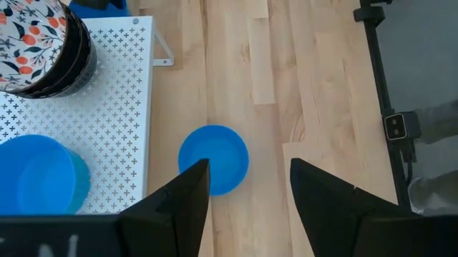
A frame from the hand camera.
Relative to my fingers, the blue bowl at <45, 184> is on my left.
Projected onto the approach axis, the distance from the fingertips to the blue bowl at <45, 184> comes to 7 inches.
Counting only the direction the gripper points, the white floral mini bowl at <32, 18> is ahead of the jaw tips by 9 inches.
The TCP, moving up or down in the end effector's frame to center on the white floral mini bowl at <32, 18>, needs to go 4 inches up.
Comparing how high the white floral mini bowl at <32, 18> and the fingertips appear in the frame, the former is higher.
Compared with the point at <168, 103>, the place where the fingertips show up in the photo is lower.
